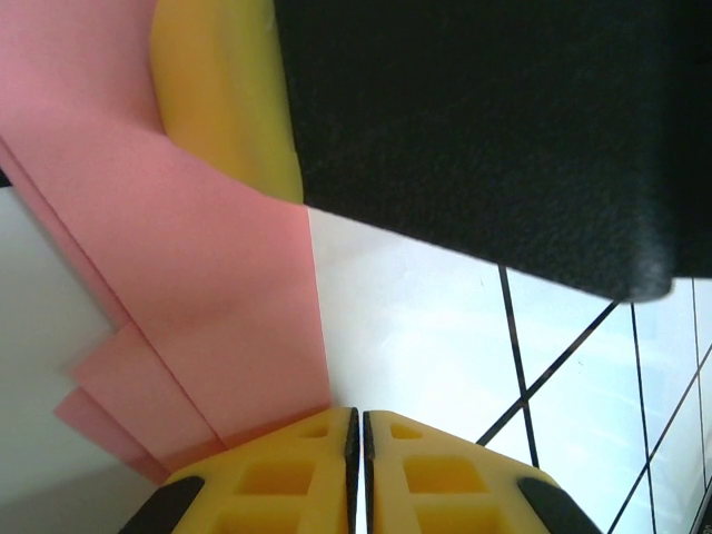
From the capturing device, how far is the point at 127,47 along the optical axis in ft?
0.210

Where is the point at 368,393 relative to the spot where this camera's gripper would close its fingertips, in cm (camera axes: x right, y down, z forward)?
(0.2, -0.6, 0.8)

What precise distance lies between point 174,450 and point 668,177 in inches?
3.05

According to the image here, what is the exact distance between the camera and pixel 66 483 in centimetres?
6.4

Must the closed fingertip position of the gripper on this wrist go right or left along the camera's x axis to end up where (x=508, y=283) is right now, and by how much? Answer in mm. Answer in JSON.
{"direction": "right", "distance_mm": 47}

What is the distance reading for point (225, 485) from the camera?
62 mm

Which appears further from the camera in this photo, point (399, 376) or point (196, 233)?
point (399, 376)

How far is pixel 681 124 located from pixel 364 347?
0.250 feet

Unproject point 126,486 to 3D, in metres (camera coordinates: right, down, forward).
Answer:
(-0.036, 0.035, 0.069)

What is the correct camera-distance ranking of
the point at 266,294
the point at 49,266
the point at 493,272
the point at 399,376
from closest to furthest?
the point at 49,266
the point at 266,294
the point at 399,376
the point at 493,272

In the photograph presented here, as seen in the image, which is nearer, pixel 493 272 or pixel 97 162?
pixel 97 162

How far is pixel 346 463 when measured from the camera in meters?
0.069

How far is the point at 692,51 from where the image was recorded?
32mm

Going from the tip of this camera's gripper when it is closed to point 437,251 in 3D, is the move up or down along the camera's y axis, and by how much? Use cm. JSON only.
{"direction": "up", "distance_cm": 3.9}

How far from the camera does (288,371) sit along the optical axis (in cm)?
8.8

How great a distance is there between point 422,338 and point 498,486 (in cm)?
5.3

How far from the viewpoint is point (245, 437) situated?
0.082m

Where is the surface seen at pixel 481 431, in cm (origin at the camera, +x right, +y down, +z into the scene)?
(3.8, 4.8, 13.1)

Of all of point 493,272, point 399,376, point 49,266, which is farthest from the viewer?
point 493,272

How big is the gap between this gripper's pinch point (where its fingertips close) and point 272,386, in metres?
0.022

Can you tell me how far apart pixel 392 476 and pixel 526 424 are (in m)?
0.102

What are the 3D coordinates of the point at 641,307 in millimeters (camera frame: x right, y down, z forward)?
(141, 19, 214)

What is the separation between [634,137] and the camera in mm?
33

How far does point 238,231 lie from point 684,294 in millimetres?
287

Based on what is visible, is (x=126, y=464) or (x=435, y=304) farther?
(x=435, y=304)

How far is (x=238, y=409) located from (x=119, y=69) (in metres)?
0.059

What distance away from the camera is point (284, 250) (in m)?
0.086
